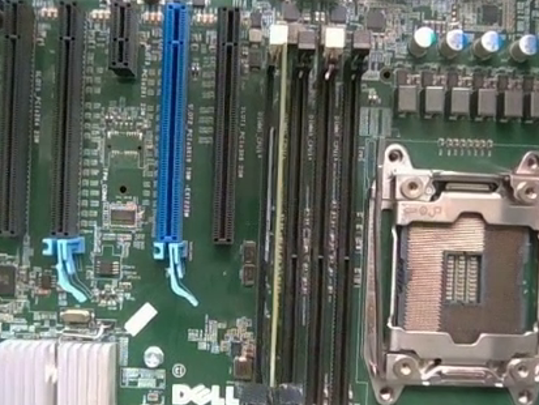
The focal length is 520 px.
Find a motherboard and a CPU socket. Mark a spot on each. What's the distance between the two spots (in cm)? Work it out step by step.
Motherboard: pixel (354, 50), depth ≈ 18.5 cm
CPU socket: pixel (461, 305), depth ≈ 20.1 cm
Difference in the image plane ≈ 10.5 cm
Depth difference = 20.1 - 18.5 = 1.6 cm
Total distance = sqrt(difference in the image plane^2 + depth difference^2) = sqrt(10.5^2 + 1.6^2) = 10.6 cm
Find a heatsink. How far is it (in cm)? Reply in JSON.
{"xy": [55, 392], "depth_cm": 19.4}
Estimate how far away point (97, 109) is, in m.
0.202
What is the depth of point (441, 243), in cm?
20.1
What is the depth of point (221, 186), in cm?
19.7
